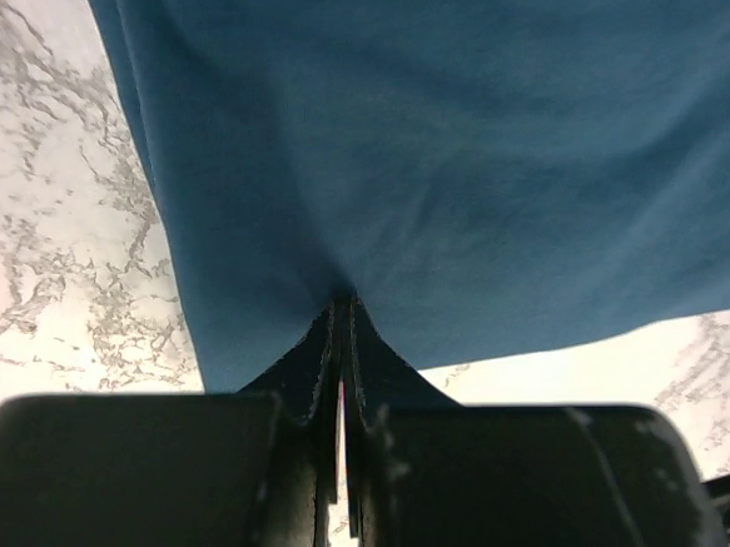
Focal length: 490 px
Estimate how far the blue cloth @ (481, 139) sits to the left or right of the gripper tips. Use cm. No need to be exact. Best guess: 4 cm to the right.
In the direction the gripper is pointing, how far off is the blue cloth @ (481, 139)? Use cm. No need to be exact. About 3 cm along the axis.
